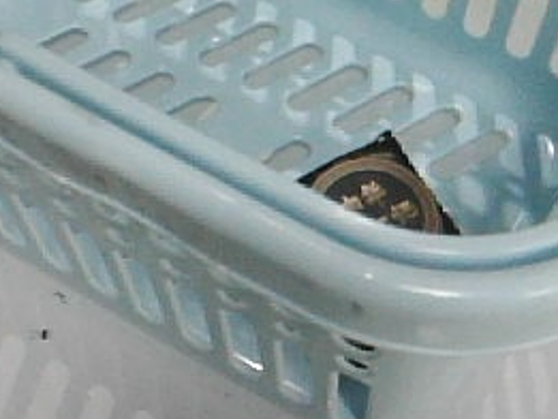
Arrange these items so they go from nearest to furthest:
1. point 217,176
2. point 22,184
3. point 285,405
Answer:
point 217,176, point 22,184, point 285,405

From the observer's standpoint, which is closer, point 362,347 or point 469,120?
point 362,347

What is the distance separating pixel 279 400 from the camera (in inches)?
14.23

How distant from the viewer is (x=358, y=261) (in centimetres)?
19.3

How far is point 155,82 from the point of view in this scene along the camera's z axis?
443 millimetres

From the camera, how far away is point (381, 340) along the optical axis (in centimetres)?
20.1

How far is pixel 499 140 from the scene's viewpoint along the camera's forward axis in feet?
1.403

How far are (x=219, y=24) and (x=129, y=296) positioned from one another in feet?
0.500

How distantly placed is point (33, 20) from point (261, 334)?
0.707 feet

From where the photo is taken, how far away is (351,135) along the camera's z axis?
1.400 feet

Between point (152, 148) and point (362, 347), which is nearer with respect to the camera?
point (152, 148)

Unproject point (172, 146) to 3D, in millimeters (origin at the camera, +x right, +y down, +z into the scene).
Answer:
(-21, -12, 207)

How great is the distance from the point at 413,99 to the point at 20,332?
0.183 m

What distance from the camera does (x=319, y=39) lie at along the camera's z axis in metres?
0.454

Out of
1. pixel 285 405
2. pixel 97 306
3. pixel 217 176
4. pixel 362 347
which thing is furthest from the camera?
pixel 97 306

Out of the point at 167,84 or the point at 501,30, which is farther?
the point at 167,84

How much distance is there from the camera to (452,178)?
1.368 feet

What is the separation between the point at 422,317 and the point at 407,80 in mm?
262

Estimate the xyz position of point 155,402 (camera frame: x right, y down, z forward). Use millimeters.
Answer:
(-44, 69, 375)

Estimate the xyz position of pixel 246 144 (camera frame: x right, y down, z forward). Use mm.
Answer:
(-13, -26, 425)

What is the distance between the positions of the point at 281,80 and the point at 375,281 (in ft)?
0.857

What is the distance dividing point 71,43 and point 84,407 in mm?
163

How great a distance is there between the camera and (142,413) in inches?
14.67
